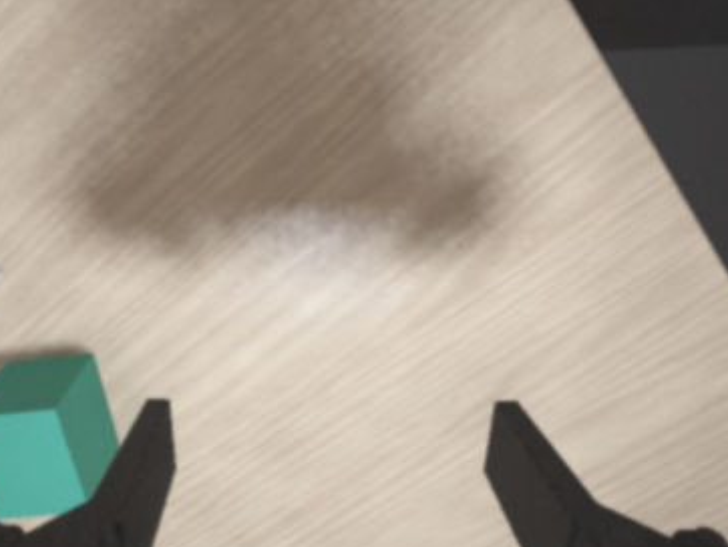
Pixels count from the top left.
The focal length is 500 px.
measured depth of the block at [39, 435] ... 19.1 centimeters.
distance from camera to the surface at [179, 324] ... 22.8 centimeters.
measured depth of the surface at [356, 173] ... 21.3 centimeters.
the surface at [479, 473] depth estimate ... 28.7 centimeters.
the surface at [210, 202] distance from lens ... 20.7 centimeters.
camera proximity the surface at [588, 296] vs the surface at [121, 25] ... The surface at [121, 25].
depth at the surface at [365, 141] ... 20.8 centimeters.
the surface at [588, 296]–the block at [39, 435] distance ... 25.1 centimeters.
